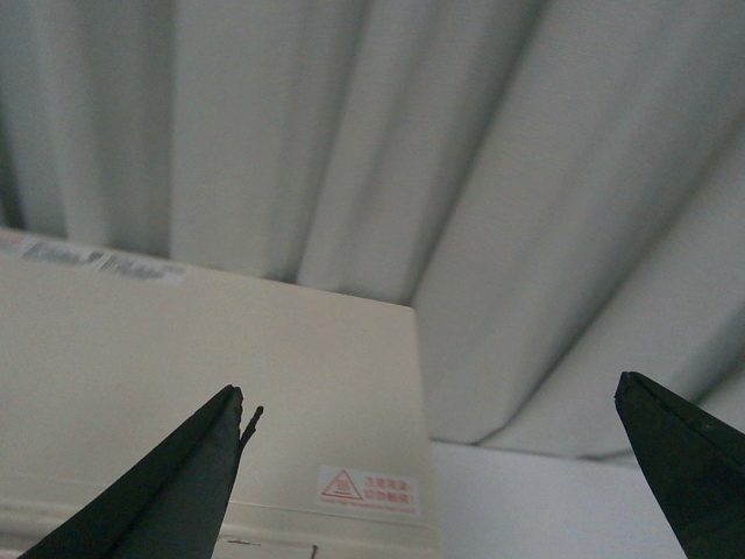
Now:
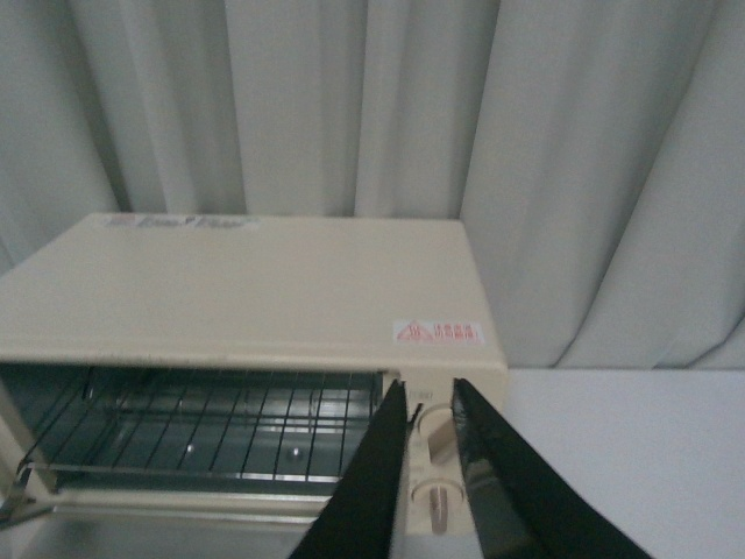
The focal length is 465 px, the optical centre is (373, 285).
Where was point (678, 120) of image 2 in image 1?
[656, 257]
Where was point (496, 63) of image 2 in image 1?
[486, 162]
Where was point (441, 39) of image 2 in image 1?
[431, 119]
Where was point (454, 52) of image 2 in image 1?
[442, 137]
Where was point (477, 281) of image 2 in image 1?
[422, 408]
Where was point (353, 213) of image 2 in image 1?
[295, 280]
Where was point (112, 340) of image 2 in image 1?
out of view
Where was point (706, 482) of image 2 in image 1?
out of view
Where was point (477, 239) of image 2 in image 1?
[427, 327]
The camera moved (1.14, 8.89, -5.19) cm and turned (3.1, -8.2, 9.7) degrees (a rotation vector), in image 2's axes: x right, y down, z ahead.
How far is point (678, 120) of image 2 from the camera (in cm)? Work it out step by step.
Match in image 1: (656, 257)
Lens distortion: small
With the camera's turn undone = (656, 257) rotated by (-3.1, 8.2, -9.7) degrees = (747, 222)
Disparity in y = 222 - 120 = 102 px
Pixels from centre = 222 - 285 = -63 px
Depth = (focal length * move down - pixels from centre * move ahead) / disparity = (465 * 8.89 - (-63) * (-5.19)) / 102 = (4133.85 - 326.97) / 102 = 3806.88 / 102 = 37.3 cm
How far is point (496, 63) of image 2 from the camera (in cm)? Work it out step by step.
Match in image 1: (486, 162)
Lens distortion: small
With the camera's turn undone = (486, 162) rotated by (-3.1, 8.2, -9.7) degrees = (536, 160)
Disparity in y = 160 - 63 = 97 px
Pixels from centre = 160 - 285 = -125 px
Depth = (focal length * move down - pixels from centre * move ahead) / disparity = (465 * 8.89 - (-125) * (-5.19)) / 97 = (4133.85 - 648.75) / 97 = 3485.1 / 97 = 35.9 cm
